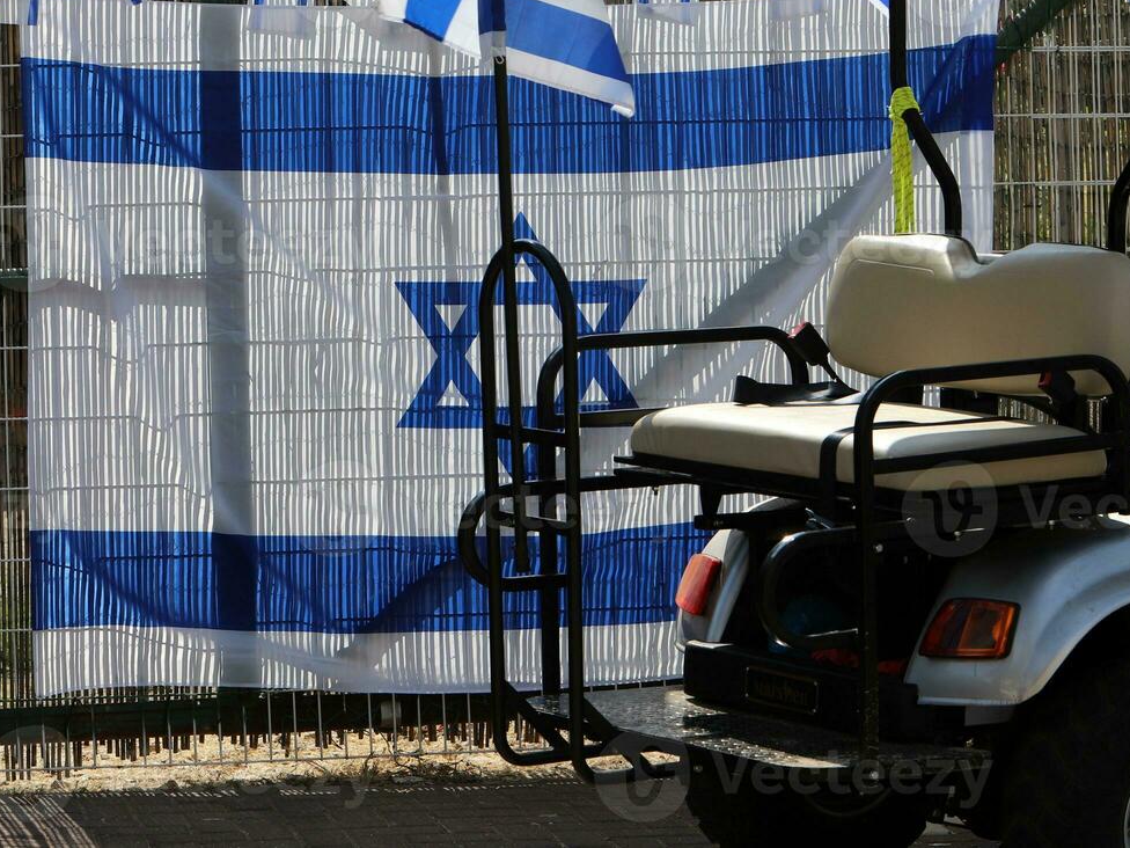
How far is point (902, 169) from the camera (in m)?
9.430
